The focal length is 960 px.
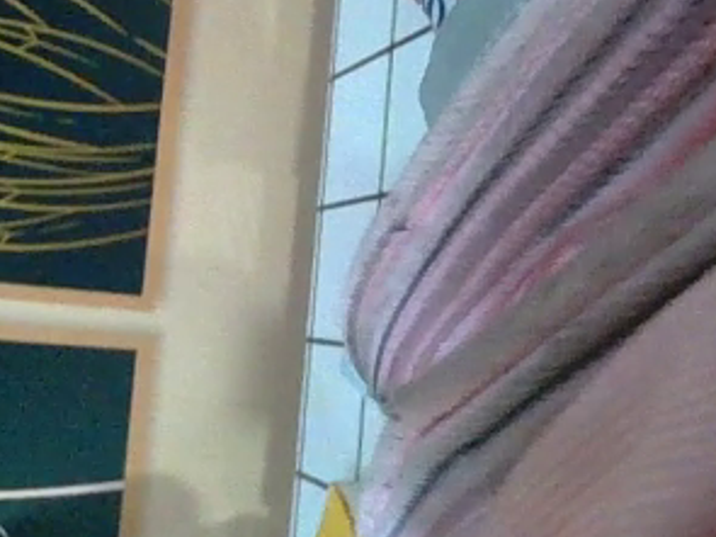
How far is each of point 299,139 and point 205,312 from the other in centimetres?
16.7

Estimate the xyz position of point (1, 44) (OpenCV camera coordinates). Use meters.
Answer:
(-0.272, -0.170, 0.724)

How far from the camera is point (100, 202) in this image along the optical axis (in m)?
0.75

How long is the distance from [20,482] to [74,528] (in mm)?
56

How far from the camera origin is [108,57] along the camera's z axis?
75.9 cm

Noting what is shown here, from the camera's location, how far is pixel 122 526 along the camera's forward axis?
755 millimetres

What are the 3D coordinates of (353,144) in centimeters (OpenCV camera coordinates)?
(-0.4, -8.8, 68.8)

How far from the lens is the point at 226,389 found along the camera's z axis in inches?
31.11

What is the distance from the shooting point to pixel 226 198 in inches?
31.26

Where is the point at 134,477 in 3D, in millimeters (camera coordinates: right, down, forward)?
(-178, 167, 759)

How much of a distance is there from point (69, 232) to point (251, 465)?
0.793 ft

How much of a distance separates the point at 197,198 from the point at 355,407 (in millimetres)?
246

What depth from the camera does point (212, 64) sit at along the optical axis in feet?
2.60

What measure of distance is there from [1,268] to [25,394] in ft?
0.32

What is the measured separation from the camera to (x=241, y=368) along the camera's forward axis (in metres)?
0.80

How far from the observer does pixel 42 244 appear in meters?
0.73

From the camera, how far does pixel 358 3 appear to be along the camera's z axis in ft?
2.31

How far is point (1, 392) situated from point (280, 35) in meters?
0.37
